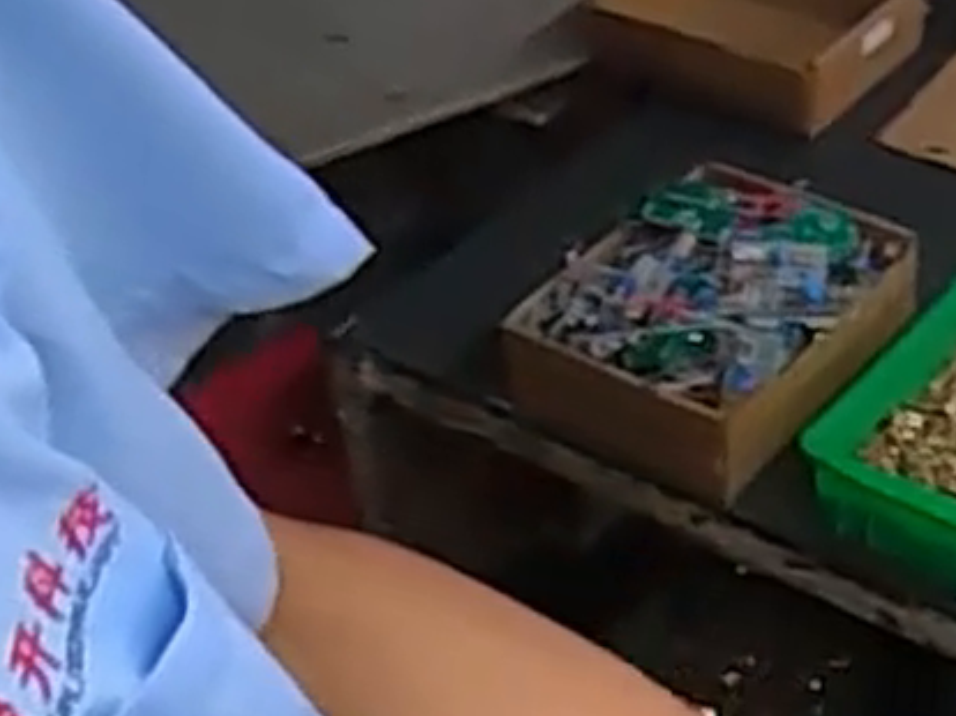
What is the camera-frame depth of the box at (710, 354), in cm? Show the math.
Edge pixels: (831, 201), (583, 451)
Physical size across the line of sight ≈ 25.2 cm
Apparent size = √((831 - 583)² + (451 - 201)²) = 352 px
Focal length ≈ 1630 px
Depth = focal length · physical size / apparent size = 1630 · 25.2 / 352 = 116.7 cm
